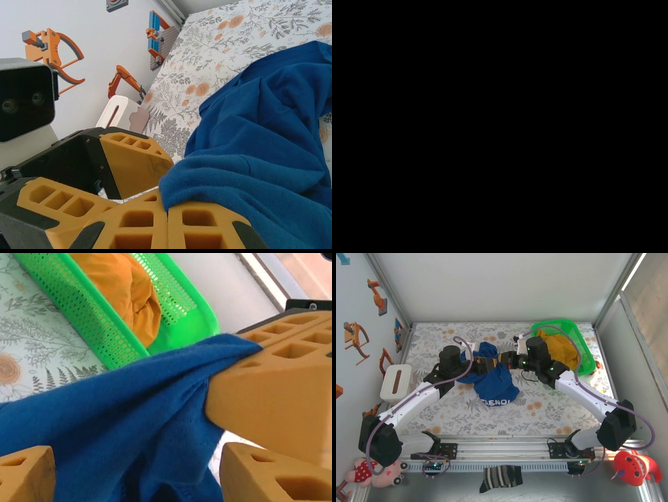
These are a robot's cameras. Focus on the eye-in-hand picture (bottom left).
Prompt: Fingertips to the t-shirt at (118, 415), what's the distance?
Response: 1.8 cm.

